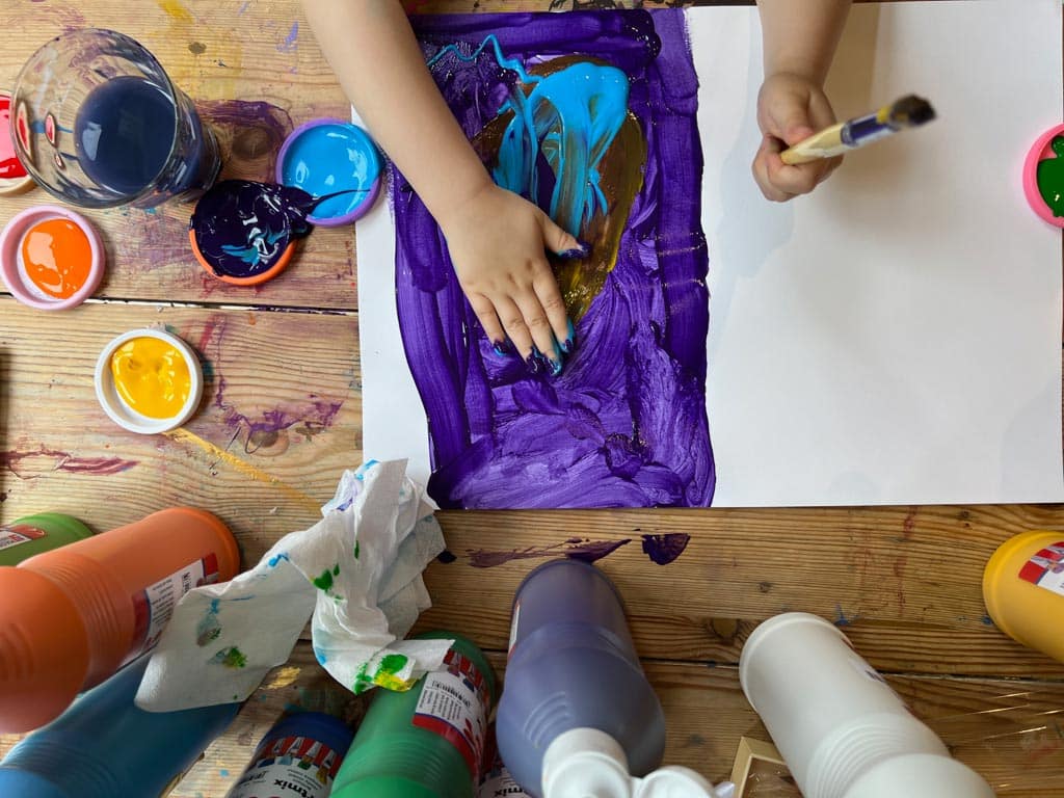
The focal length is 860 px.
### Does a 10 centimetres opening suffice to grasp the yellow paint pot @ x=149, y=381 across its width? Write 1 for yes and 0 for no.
1

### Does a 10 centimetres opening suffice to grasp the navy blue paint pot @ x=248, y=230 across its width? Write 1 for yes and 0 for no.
1

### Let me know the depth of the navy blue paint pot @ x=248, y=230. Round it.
54 centimetres

